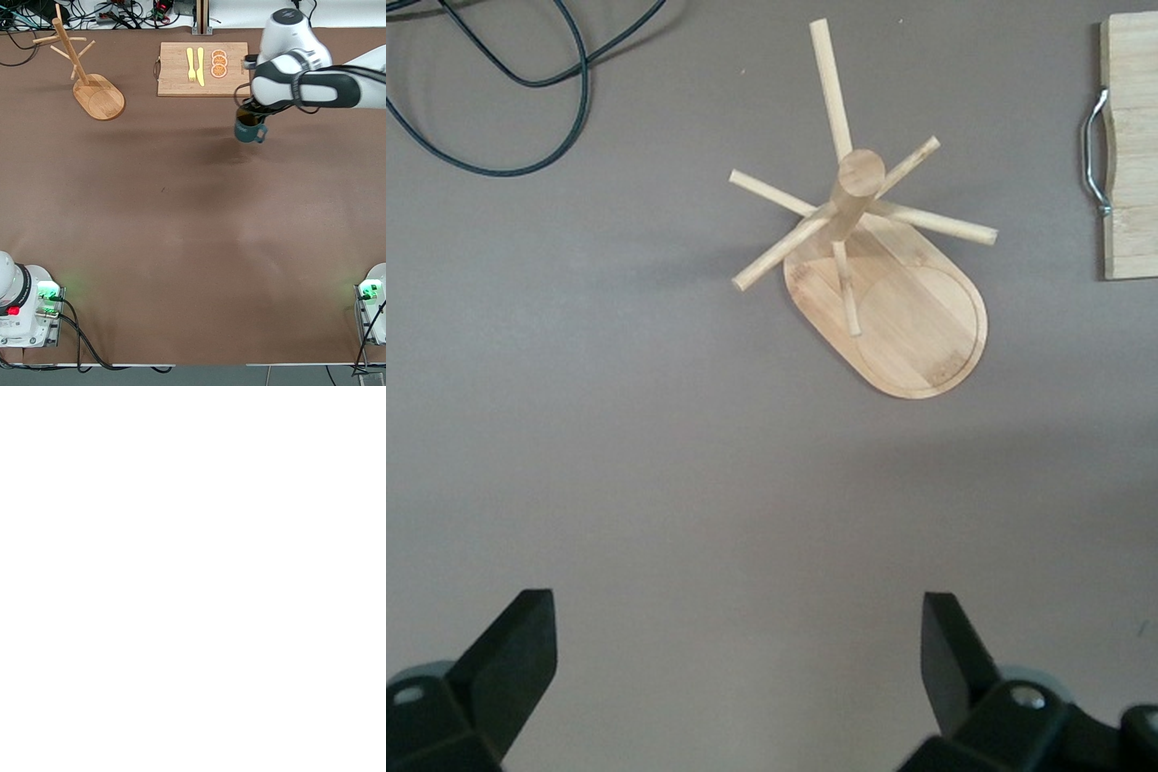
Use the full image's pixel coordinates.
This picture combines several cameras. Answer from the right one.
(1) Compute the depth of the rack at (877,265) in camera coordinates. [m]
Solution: About 0.597 m
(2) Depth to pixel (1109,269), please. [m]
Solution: About 0.589 m
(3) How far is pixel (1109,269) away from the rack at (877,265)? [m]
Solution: About 0.221 m
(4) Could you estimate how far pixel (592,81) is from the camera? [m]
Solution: About 0.600 m
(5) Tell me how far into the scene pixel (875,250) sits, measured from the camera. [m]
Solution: About 0.596 m
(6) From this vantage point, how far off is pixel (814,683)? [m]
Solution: About 0.650 m
